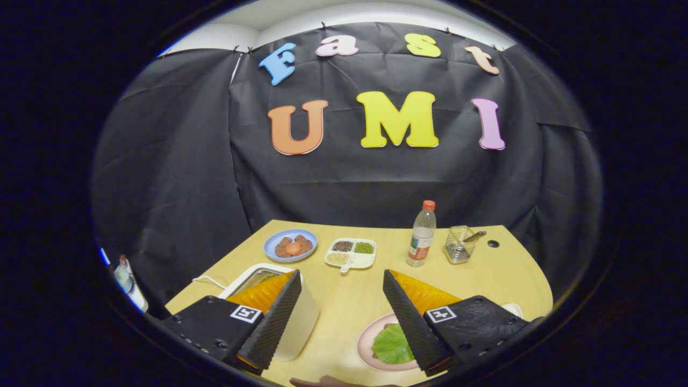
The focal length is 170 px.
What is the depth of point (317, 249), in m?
0.59
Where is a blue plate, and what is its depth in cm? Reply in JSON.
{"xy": [292, 233], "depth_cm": 66.5}
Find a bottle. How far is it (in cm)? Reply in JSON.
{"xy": [426, 223], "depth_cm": 40.5}
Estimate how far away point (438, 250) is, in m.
0.51
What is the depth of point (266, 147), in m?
0.82
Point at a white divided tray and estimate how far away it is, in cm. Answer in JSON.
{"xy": [362, 259], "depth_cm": 50.5}
